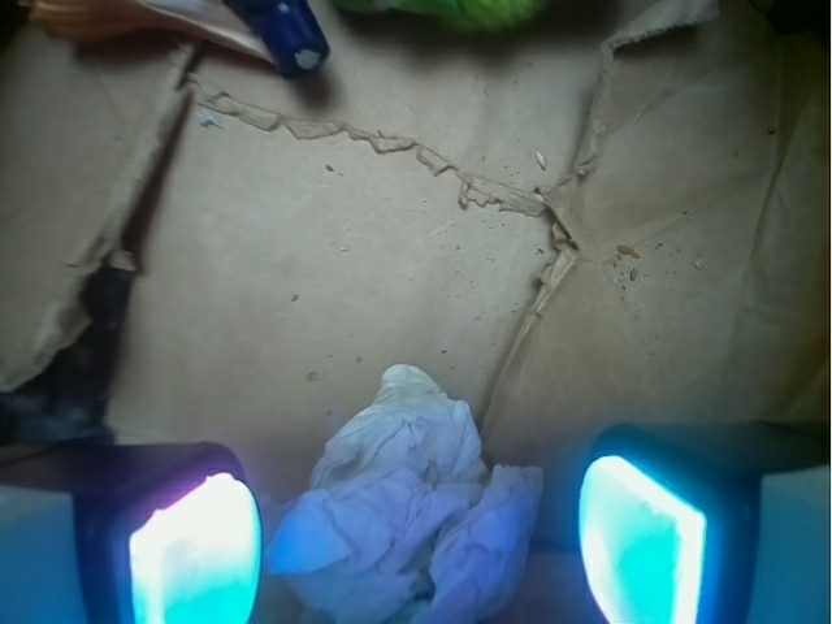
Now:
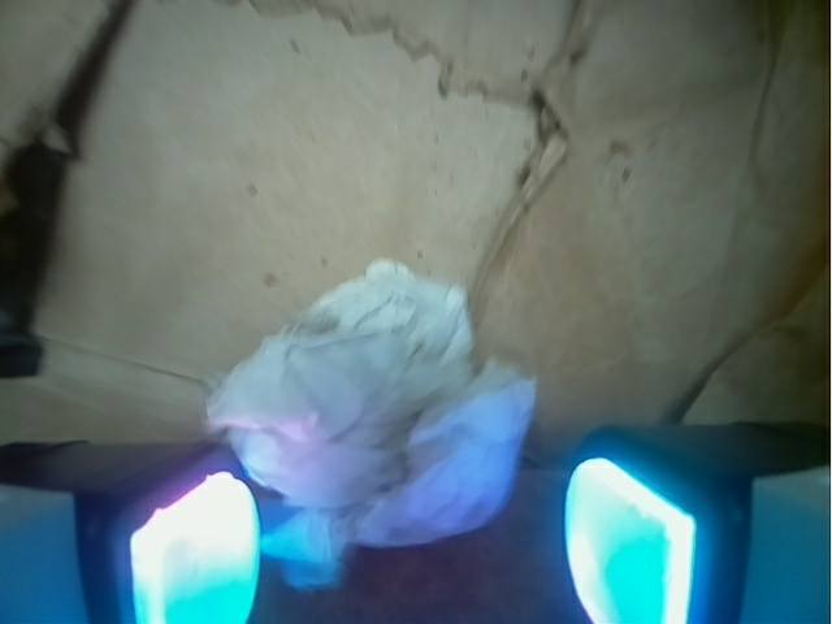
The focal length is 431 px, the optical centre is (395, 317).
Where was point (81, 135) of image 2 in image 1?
[143, 253]
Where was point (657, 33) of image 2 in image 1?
[663, 142]
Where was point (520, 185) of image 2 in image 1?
[535, 290]
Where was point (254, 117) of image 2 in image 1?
[295, 233]
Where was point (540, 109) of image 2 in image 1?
[551, 223]
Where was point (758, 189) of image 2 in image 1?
[760, 284]
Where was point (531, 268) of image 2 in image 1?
[544, 364]
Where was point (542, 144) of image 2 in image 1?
[554, 254]
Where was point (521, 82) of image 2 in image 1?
[535, 193]
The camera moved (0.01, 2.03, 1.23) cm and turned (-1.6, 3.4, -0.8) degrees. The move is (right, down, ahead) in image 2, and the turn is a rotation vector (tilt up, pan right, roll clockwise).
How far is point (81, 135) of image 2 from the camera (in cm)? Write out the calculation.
Same point in image 1: (143, 253)
Lens distortion: too large to triangulate
Estimated depth ≈ 9.2 cm
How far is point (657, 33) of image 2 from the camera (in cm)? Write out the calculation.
Same point in image 1: (663, 142)
Lens distortion: too large to triangulate
Estimated depth ≈ 9.2 cm
